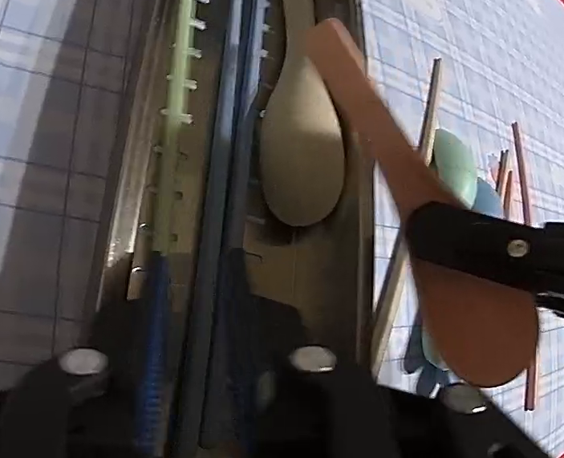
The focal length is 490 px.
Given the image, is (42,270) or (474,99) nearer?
(42,270)

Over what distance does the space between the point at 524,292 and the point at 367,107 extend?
8.2 centimetres

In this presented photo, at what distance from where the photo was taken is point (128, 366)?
8.3 centimetres

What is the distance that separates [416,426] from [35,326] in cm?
11.7

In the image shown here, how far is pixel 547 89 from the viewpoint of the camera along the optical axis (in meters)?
0.468

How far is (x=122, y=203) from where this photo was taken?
0.409 ft

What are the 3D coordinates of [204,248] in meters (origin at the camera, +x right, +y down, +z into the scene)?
(-0.027, 0.007, 0.172)

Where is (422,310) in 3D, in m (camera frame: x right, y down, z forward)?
(0.046, 0.027, 0.157)

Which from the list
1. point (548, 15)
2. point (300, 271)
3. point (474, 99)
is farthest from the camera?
point (548, 15)

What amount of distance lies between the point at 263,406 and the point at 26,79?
139 mm

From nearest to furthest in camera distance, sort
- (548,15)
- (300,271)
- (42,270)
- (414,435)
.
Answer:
(414,435) → (42,270) → (300,271) → (548,15)

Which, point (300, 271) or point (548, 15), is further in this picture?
point (548, 15)

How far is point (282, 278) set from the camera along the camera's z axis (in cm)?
19.8

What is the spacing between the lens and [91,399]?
0.076 metres

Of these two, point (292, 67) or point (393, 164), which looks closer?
point (393, 164)

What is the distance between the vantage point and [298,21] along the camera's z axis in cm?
22.5

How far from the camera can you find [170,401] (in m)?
0.149

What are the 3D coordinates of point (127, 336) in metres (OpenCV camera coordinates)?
(-0.029, 0.021, 0.091)

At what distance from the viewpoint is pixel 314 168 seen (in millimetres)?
186

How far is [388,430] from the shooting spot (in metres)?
0.070

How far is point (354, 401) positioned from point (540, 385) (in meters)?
0.332

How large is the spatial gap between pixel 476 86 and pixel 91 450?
367 mm
